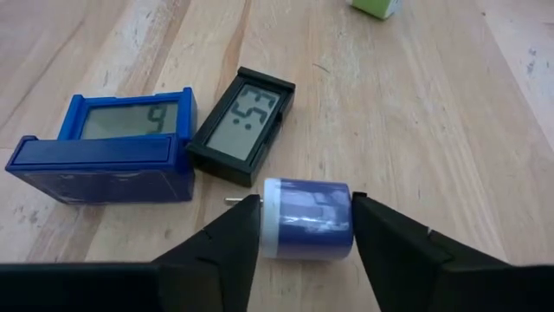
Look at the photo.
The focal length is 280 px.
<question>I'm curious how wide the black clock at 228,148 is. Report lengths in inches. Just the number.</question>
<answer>1.4</answer>
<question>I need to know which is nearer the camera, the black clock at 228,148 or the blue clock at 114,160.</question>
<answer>blue clock</answer>
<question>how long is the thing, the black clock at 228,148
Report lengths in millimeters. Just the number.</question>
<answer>61</answer>
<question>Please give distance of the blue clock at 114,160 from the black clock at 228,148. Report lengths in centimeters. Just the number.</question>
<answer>4.9</answer>
